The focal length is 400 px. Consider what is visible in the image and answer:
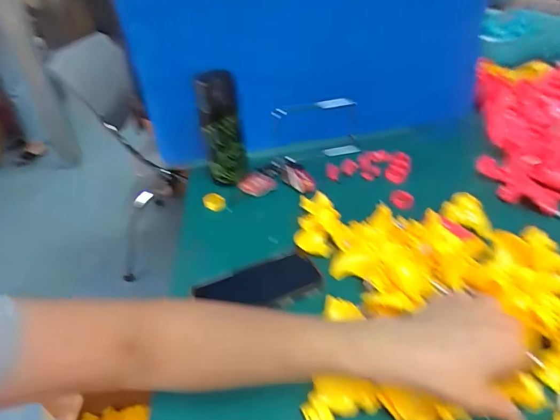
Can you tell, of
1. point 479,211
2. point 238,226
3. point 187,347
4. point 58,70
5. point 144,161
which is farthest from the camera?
point 58,70

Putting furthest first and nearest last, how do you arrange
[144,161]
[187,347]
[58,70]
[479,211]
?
1. [58,70]
2. [144,161]
3. [479,211]
4. [187,347]

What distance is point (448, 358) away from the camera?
272 mm

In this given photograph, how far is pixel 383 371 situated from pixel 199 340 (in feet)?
0.45

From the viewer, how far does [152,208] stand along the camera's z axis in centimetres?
237.4

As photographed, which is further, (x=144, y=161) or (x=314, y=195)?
(x=144, y=161)

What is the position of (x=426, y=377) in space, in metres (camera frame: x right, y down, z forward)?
(0.100, 0.114, 0.272)

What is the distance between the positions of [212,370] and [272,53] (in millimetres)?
505

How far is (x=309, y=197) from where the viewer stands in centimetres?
58.9

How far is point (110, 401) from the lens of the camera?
2.627ft

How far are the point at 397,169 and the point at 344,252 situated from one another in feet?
0.71

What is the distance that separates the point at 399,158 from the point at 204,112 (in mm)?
311

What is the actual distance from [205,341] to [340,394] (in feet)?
0.39

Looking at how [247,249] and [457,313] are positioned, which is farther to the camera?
[247,249]

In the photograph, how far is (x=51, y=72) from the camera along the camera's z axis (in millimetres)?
2282

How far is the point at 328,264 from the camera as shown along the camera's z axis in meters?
0.48

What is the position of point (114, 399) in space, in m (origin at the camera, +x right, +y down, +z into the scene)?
(-0.332, 0.381, 0.800)

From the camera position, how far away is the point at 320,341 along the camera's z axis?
0.936 ft

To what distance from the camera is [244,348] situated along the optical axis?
0.30 metres

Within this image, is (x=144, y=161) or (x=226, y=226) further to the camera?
(x=144, y=161)

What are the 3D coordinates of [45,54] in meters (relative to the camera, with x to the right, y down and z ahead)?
(-1.333, -0.886, 2.271)

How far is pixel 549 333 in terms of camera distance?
343 mm

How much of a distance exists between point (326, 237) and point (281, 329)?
0.727ft
